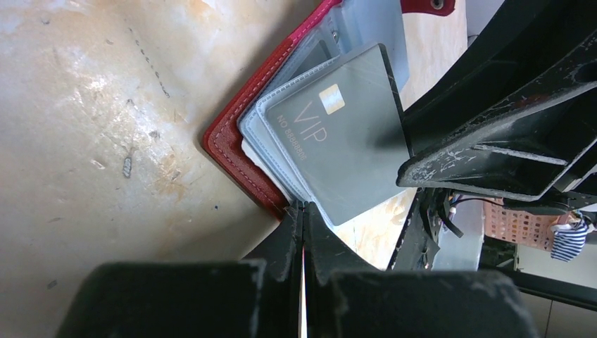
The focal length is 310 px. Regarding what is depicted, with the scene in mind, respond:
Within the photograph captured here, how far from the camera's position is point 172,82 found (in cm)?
9.9

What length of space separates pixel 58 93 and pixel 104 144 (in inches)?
0.64

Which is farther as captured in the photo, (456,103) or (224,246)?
(456,103)

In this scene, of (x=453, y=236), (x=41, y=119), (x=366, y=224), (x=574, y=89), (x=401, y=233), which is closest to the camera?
(x=41, y=119)

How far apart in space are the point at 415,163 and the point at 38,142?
0.410 ft

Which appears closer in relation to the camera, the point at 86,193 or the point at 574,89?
the point at 86,193

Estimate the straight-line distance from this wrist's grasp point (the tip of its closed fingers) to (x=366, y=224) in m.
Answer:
0.097

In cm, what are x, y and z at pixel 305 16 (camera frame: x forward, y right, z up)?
(15.2, 0.1, 7.7)

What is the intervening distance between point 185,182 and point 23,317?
0.173ft

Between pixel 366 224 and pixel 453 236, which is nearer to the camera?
pixel 366 224

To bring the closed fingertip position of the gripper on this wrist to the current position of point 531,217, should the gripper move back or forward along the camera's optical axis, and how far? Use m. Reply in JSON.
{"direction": "forward", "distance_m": 0.574}

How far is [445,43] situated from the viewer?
1.255 ft

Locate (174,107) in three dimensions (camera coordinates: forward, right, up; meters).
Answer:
(0.101, -0.043, 0.020)

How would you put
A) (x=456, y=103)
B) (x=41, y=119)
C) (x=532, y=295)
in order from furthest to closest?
(x=532, y=295) → (x=456, y=103) → (x=41, y=119)

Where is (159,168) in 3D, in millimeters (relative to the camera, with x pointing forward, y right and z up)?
(98, -47, 0)

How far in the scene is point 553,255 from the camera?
0.718 meters

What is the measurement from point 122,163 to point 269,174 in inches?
2.18

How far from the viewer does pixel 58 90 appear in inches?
2.97

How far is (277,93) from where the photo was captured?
0.391 feet

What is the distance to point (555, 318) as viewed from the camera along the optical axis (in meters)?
3.588

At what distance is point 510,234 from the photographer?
0.797 meters

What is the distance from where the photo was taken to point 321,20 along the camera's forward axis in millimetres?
146

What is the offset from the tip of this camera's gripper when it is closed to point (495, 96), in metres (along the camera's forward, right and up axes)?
(0.007, 0.099, 0.057)

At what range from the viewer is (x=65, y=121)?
7.7 cm

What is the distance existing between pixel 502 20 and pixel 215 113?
14.0 cm

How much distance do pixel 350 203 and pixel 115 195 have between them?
0.355ft

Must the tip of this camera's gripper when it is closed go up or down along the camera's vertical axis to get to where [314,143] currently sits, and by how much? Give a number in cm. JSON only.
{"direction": "up", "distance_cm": 3.1}
